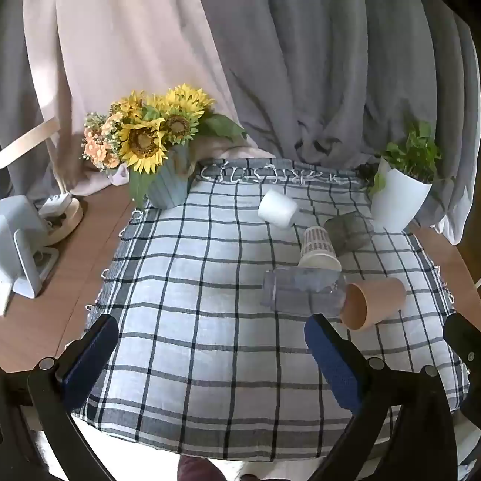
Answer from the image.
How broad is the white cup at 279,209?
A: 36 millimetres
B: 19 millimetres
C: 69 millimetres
C: 69 millimetres
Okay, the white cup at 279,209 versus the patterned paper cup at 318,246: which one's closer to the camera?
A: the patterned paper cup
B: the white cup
A: the patterned paper cup
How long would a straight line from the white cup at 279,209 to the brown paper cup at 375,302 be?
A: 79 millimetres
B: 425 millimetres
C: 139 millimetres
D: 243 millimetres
D: 243 millimetres
